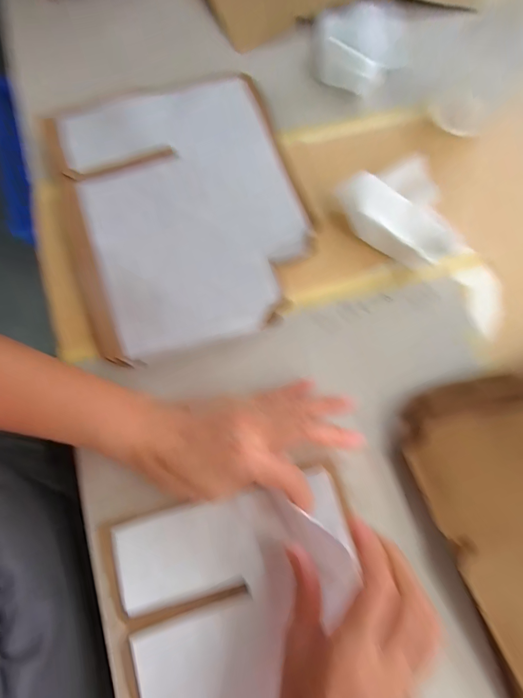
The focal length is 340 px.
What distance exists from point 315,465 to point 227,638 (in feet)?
0.457

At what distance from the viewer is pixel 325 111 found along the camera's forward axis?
0.348m

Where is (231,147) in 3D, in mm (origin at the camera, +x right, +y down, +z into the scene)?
(-28, -190, 323)

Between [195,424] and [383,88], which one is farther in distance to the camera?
[383,88]

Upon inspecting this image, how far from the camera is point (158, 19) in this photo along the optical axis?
0.428 meters

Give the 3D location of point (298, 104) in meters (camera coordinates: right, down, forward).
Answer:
(0.037, -0.249, 0.348)

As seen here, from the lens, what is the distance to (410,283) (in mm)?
318

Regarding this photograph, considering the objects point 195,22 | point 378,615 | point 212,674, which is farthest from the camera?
point 195,22

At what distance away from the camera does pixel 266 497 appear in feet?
0.891

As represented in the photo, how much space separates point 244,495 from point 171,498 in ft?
0.193

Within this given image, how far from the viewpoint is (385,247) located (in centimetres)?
31.7

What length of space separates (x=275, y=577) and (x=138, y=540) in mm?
109

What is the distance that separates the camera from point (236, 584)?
0.860 feet

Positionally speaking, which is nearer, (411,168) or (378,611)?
(378,611)

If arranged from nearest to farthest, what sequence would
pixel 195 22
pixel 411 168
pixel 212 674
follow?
pixel 212 674 → pixel 411 168 → pixel 195 22

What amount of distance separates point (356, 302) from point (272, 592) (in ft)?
0.802

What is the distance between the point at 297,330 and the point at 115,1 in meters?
0.429

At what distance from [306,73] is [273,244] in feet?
0.650

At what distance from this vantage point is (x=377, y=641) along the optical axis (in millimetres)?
191

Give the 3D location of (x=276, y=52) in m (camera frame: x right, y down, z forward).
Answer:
(0.016, -0.311, 0.359)

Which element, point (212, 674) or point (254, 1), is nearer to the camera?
point (212, 674)

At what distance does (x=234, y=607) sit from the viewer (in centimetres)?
25.8

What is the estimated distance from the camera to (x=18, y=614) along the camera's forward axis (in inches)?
9.54
